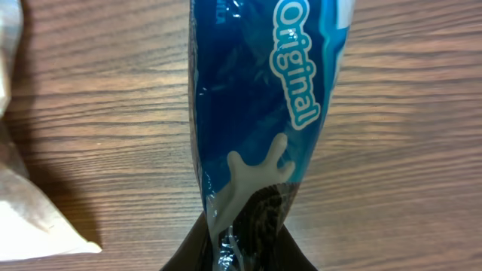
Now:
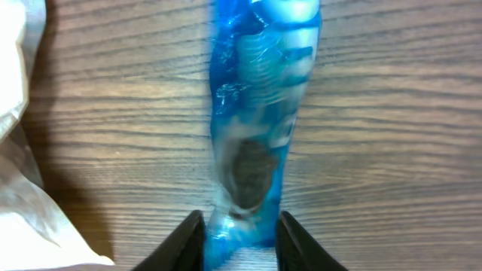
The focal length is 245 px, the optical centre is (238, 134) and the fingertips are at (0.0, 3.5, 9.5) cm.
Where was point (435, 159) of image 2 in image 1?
[382, 127]
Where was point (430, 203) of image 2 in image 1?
[382, 168]
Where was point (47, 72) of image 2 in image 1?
[26, 72]
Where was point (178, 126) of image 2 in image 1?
[153, 114]
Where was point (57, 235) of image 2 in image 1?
[45, 222]
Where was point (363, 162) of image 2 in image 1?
[321, 134]
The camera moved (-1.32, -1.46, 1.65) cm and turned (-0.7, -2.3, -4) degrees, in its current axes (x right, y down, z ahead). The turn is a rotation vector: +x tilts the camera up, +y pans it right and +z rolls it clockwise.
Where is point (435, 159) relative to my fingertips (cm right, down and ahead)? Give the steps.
In image 1: (382, 127)
Lens distortion: small
Without the rotation = (382, 127) rotated by (0.7, 2.3, 4) degrees = (396, 134)
Shift in x = 396 − 435 = -39 px
Pixels from centre = 396 − 238 = 158 px
Depth = (focal length × move right − pixels from centre × move ahead) / shift = (245 × (-1.32) − 158 × 1.65) / (-39) = (-323.4 − 260.7) / (-39) = -584.1 / (-39) = 15.0 cm
Right of the camera = (x − centre x) × depth / focal length = (435 − 238) × 15.0 / 245 = 12.1 cm
Down from the camera = (y − centre y) × depth / focal length = (159 − 134) × 15.0 / 245 = 1.5 cm
From the fingertips = (right, down, depth) − fingertips = (12.1, 1.5, 15.0) − (0.0, 3.5, 9.5) = (12.1, -2.0, 5.5) cm
Between the fingers? no
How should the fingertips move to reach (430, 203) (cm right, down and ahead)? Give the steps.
In image 1: (382, 168)
Lens distortion: small
Without the rotation = (382, 168) rotated by (0.7, 2.3, 4) degrees = (393, 176)
Shift in x = 393 − 430 = -37 px
Pixels from centre = 393 − 238 = 155 px
Depth = (focal length × move right − pixels from centre × move ahead) / shift = (245 × (-1.32) − 155 × 1.65) / (-37) = (-323.4 − 255.75) / (-37) = -579.15 / (-37) = 15.7 cm
Right of the camera ≈ 12.5 cm
Down from the camera ≈ 4.5 cm
From the fingertips = (right, down, depth) − fingertips = (12.5, 4.5, 15.7) − (0.0, 3.5, 9.5) = (12.5, 1.0, 6.2) cm
Between the fingers? no
